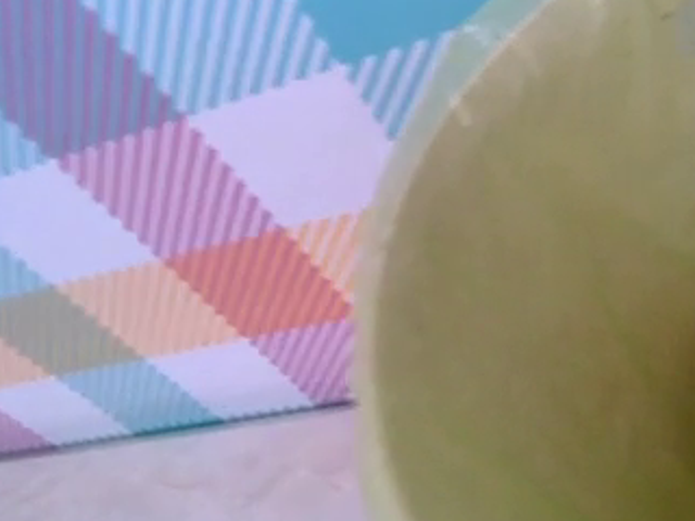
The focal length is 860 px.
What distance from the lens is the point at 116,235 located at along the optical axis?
0.510m

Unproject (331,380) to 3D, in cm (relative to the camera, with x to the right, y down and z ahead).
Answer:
(-1.0, 8.4, 60.1)

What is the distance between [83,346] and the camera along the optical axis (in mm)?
618

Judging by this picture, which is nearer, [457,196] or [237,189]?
[457,196]

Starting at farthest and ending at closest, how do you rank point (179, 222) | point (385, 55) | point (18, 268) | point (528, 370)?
point (18, 268) → point (179, 222) → point (385, 55) → point (528, 370)

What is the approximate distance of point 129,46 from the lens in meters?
0.395

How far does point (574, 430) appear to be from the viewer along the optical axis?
301 millimetres

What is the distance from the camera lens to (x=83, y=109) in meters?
0.432

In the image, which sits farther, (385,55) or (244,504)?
(244,504)

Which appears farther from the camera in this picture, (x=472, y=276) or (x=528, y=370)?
(x=528, y=370)

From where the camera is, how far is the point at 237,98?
1.341ft

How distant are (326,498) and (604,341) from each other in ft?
0.962

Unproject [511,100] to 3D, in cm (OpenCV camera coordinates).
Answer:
(5.0, -4.8, 25.6)

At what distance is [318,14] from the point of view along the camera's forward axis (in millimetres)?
363

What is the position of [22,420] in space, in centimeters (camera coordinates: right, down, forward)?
(-26.1, 13.0, 72.7)

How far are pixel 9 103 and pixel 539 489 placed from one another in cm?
32.1

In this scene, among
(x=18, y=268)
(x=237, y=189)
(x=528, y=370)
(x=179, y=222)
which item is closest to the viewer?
(x=528, y=370)

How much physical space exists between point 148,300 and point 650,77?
1.217ft

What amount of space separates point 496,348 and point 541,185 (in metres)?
0.056

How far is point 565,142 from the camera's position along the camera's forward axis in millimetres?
274

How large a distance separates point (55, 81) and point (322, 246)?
0.158 metres

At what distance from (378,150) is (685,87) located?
169 millimetres

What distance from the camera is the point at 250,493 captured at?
0.599 metres
